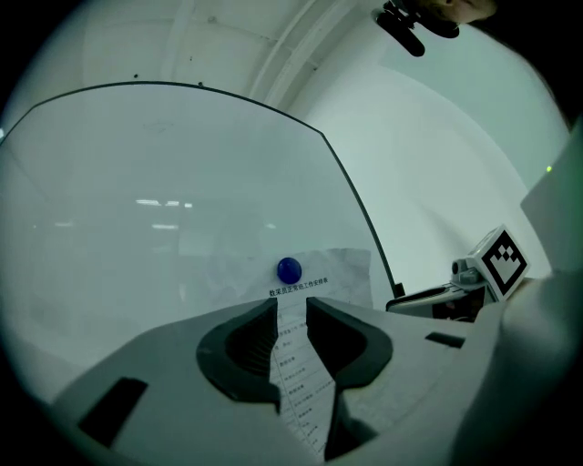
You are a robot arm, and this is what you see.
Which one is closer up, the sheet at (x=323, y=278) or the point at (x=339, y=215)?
The sheet at (x=323, y=278)

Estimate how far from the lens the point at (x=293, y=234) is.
Around 7.2 in

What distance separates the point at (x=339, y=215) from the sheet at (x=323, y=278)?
Around 5.6 in

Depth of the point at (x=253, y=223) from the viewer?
Around 6.2 in

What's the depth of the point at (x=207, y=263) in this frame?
Around 4.5 in

